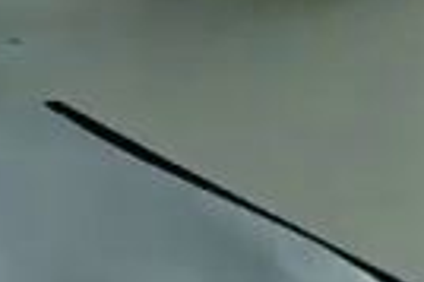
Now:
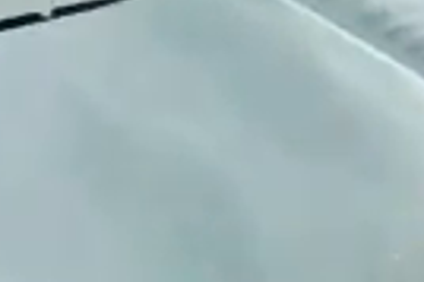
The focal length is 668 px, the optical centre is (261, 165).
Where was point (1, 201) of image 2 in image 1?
out of view
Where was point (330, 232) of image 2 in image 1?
out of view
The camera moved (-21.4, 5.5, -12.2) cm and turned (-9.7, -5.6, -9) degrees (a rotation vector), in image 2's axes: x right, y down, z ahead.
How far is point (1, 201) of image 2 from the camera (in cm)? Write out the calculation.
Same point in image 1: out of view, so can't triangulate
Depth by eye ≈ 20.3 cm
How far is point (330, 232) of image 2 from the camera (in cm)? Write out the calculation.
Same point in image 1: out of view, so can't triangulate
Depth by eye ≈ 19.4 cm
